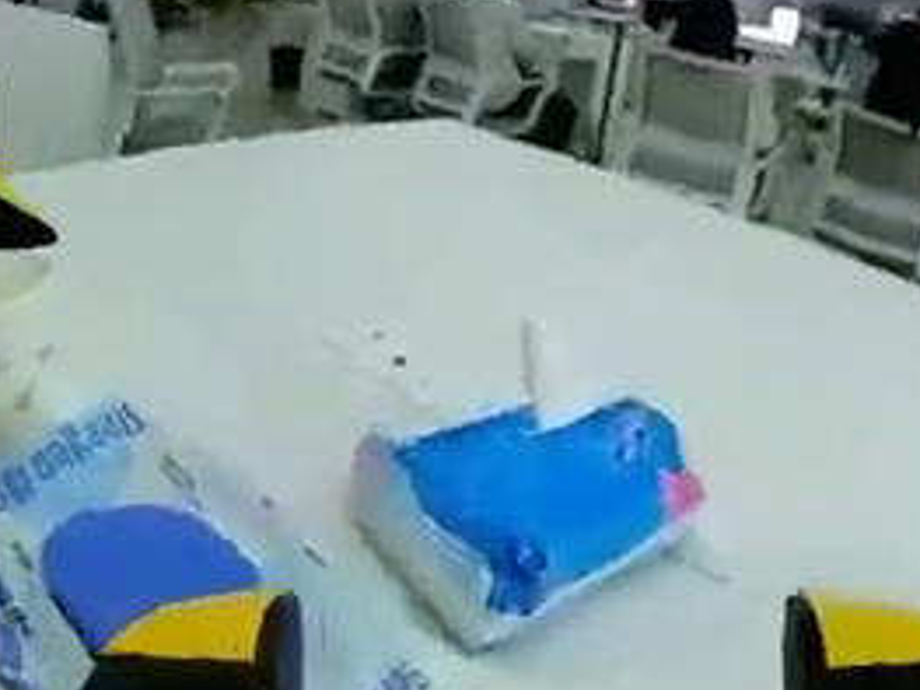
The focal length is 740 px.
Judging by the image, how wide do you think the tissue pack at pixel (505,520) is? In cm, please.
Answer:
around 8.0 cm
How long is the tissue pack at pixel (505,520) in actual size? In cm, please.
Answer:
around 13.5 cm
